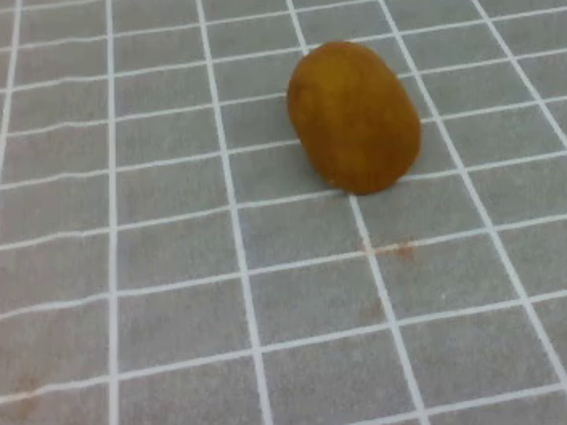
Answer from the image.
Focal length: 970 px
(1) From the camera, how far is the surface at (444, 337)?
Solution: Roughly 14.0 in
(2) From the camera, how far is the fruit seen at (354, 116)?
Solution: Roughly 15.6 in
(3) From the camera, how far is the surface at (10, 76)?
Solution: Roughly 18.8 in
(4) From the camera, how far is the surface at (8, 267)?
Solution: Roughly 15.0 in
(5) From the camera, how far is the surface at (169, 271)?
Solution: Roughly 15.2 in
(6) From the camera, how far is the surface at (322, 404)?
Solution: Roughly 13.1 in
